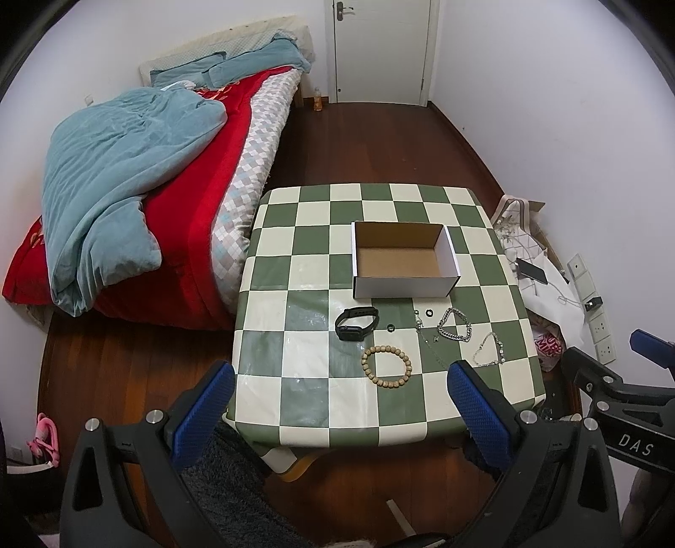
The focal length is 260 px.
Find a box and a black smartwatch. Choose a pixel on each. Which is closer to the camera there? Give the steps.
Box: pixel (397, 259), depth ≈ 50.3 cm
Black smartwatch: pixel (355, 334), depth ≈ 40.9 cm
Compare the depths: 40.9 < 50.3
Closer: black smartwatch
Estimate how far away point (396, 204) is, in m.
0.589
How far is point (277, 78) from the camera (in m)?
1.175
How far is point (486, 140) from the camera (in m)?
1.242
